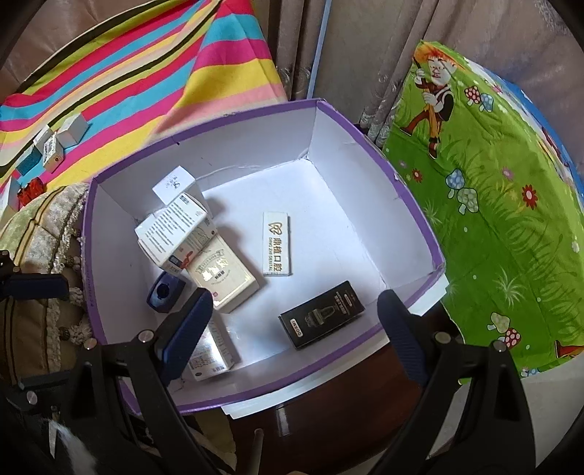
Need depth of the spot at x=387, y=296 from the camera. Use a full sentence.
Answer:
The spot at x=387, y=296 lies at roughly 0.101 metres from the camera.
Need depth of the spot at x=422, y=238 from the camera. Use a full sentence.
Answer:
The spot at x=422, y=238 lies at roughly 0.195 metres from the camera.
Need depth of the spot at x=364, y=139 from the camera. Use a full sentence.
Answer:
The spot at x=364, y=139 lies at roughly 0.225 metres from the camera.
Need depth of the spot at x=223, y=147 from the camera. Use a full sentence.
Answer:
The spot at x=223, y=147 lies at roughly 0.254 metres from the camera.
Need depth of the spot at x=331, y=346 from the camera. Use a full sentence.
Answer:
The spot at x=331, y=346 lies at roughly 0.165 metres from the camera.
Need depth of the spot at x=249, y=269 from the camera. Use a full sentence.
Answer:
The spot at x=249, y=269 lies at roughly 0.266 metres from the camera.
